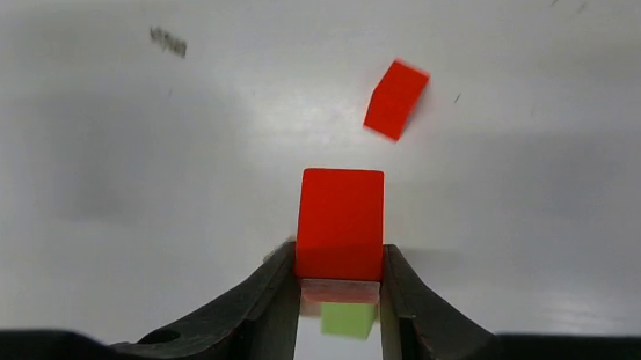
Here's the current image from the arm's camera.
Input: Using a depth slice that isolates whichever of the lime green block at [343, 320] and the red block at [341, 210] is nearer, would the slice exclude the red block at [341, 210]?
Output: No
Input: After a quarter turn clockwise of the image, which of the lime green block at [343, 320] or the red block at [341, 210] lies closer to the right edge?
Output: The red block
Input: If the robot collected items in top-down order as shown in the photo, which of the red block at [341, 210] or the lime green block at [343, 320] would be collected later?
Output: The lime green block
